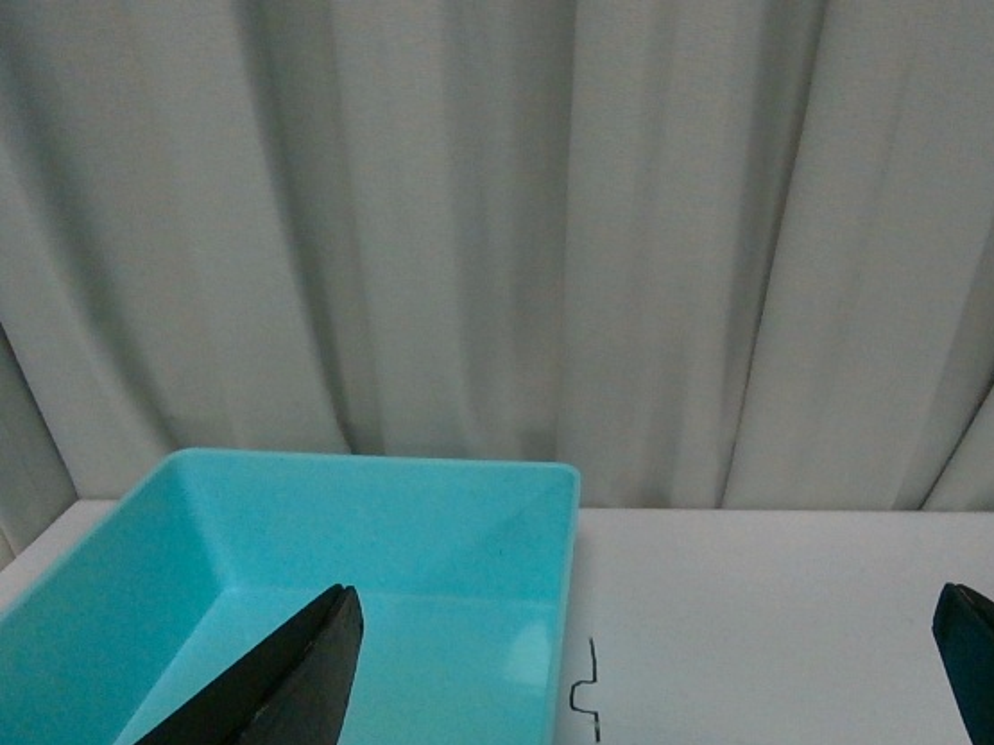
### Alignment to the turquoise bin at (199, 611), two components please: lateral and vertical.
9.5 in to the left / 9.6 in down

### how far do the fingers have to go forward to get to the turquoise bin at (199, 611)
9.9 in

